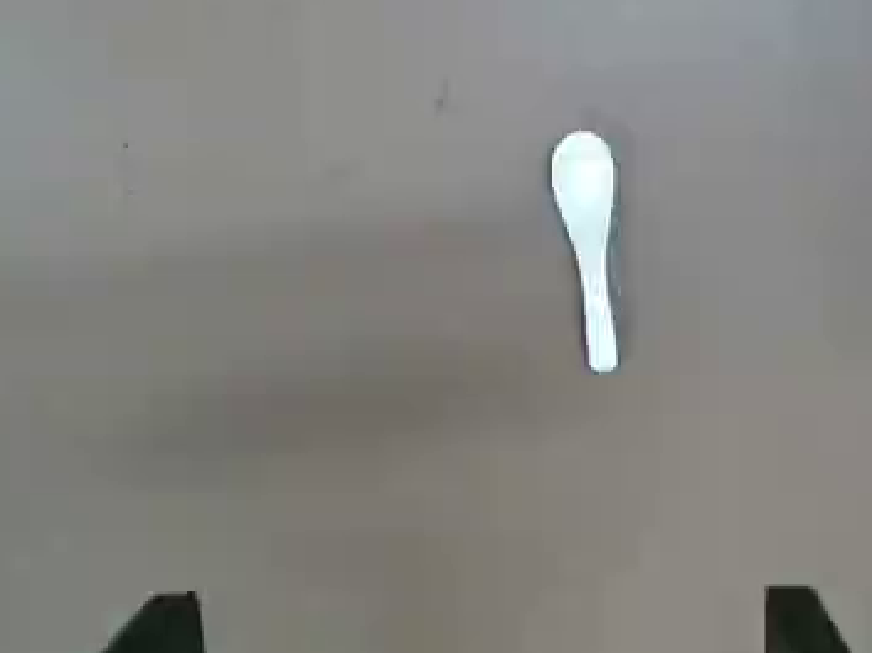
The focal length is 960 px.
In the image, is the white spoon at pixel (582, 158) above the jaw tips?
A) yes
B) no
A

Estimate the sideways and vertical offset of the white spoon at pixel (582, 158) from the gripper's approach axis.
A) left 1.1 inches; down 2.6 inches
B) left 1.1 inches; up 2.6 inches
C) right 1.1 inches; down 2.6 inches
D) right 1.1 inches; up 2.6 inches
D

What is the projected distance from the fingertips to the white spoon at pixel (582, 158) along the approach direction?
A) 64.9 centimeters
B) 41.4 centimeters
B

